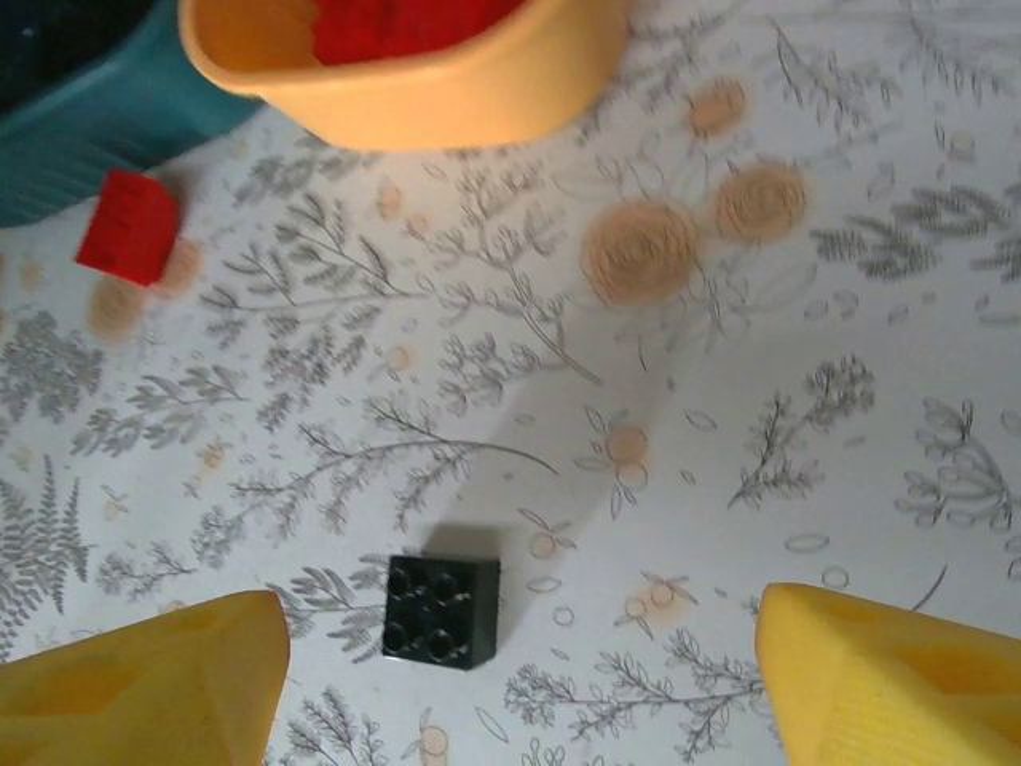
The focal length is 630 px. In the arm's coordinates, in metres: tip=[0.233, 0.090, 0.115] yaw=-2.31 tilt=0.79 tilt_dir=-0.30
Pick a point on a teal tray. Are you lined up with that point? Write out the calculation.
Teal tray: at (139, 107)
Where the gripper would land if lowered vertically: (657, 580)
Gap right in the image ≈ -0.196 m
Gap up in the image ≈ 0.195 m
Image right, in the arm's axes = (cos(yaw), sin(yaw)) = (cos(-2.31), sin(-2.31)) = (-0.674, -0.739)
Image up, in the arm's axes = (-sin(yaw), cos(yaw)) = (0.739, -0.674)
Move = gap right × image right + gap up × image up = -0.196 × (-0.674, -0.739) + 0.195 × (0.739, -0.674) = (0.276, 0.013) m
Goal = tip + move = (0.233, 0.090) + (0.276, 0.013) = (0.509, 0.103) m
Distance to move = √(0.276² + 0.013²) = 0.276 m
Lined up (within 0.02 m)? 0.276 ≥ 0.02, so no
